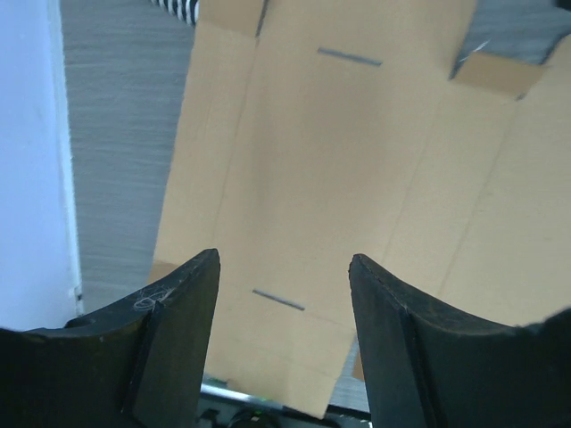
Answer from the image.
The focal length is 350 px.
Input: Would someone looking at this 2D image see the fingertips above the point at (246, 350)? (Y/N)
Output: Y.
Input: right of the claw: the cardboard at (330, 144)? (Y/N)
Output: Y.
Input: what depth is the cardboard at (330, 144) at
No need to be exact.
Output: 342 mm.
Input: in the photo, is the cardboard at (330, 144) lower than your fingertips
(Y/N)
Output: N.
